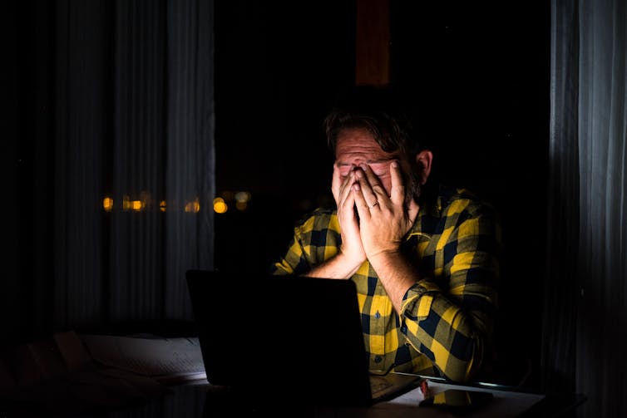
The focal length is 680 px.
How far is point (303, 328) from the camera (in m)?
1.145
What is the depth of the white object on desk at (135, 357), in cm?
147.9
